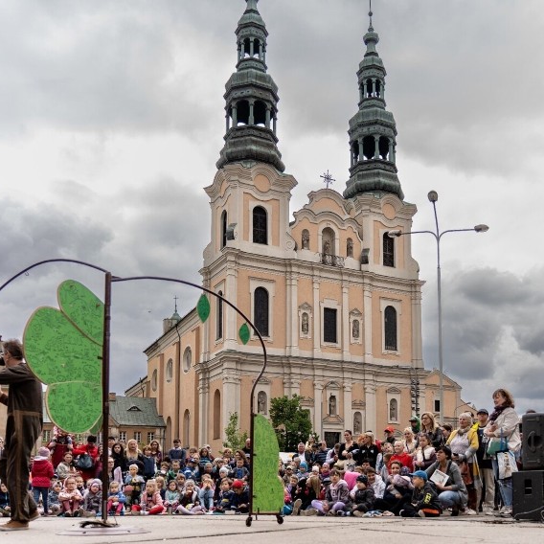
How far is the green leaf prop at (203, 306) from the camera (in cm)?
1045.3
